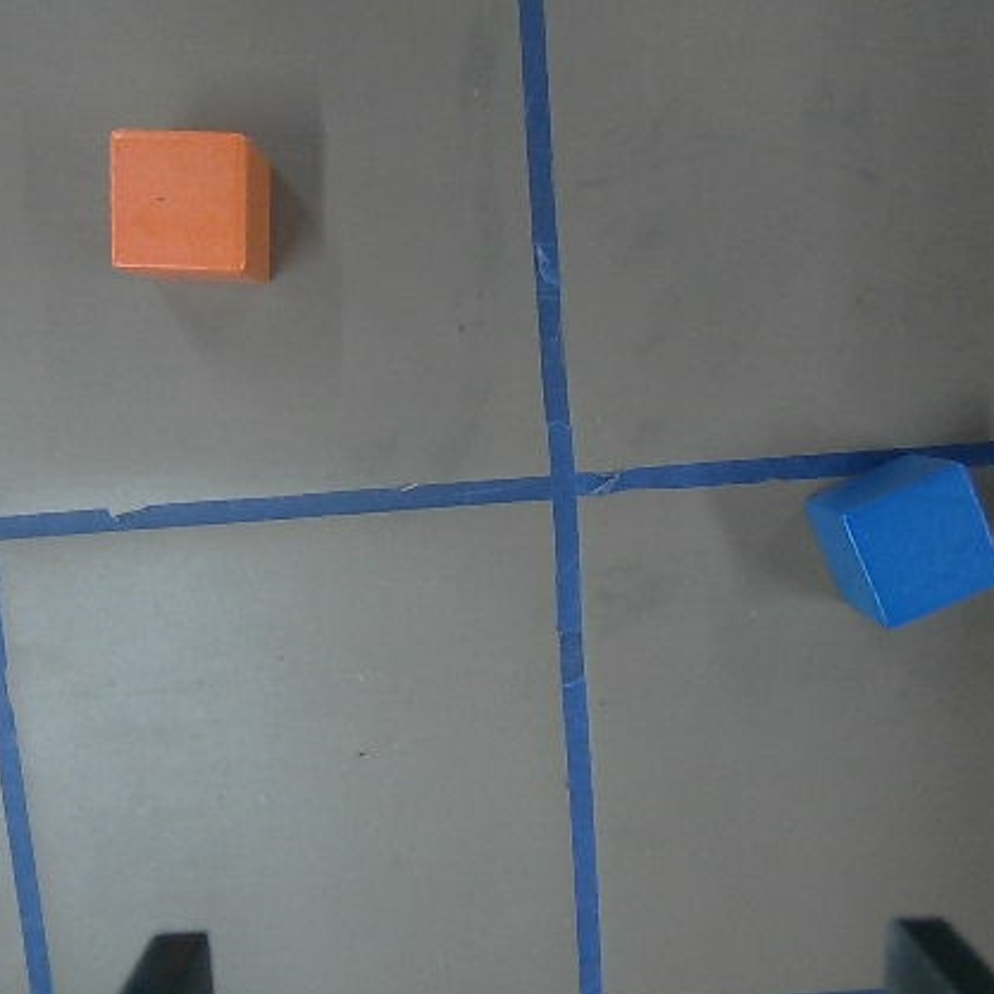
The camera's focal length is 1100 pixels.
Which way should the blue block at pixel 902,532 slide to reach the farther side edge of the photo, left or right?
left
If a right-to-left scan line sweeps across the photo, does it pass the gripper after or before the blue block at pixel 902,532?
after
